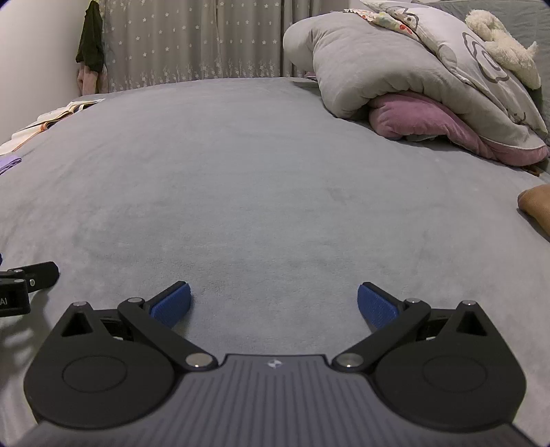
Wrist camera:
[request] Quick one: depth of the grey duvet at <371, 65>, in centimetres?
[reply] 37.9 cm.
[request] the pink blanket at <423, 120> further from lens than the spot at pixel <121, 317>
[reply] Yes.
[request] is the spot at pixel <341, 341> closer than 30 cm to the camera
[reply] Yes.
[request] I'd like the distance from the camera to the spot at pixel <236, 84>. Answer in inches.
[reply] 36.3 in.
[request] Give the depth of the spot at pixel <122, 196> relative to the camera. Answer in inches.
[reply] 8.9 in.
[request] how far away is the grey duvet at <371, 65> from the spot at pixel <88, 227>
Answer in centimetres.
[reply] 48.9 cm.
